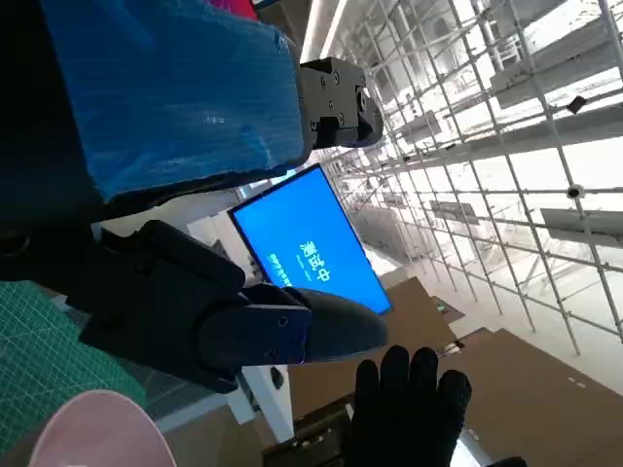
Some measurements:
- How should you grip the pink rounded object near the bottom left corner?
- Gently, without squeezing hard.
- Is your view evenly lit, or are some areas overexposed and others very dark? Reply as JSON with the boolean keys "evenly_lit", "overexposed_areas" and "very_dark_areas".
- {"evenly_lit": false, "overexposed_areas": true, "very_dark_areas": true}
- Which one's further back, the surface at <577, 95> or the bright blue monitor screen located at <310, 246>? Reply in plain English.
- Of the surface at <577, 95> and the bright blue monitor screen located at <310, 246>, the more remote from the camera is the surface at <577, 95>.
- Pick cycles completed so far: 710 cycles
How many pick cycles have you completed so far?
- 710 cycles
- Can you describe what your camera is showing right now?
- A tilted view of an indoor space shows dark gripper parts and a black-gloved hand in front of a lit screen, brown panels and a bright ceiling with a white grid.
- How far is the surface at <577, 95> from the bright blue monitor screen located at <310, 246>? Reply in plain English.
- As the crow flies, the surface at <577, 95> to the bright blue monitor screen located at <310, 246> is 6.8 feet.
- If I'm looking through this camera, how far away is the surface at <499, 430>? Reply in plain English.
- The surface at <499, 430> lies at roughly 7.9 feet from the camera.
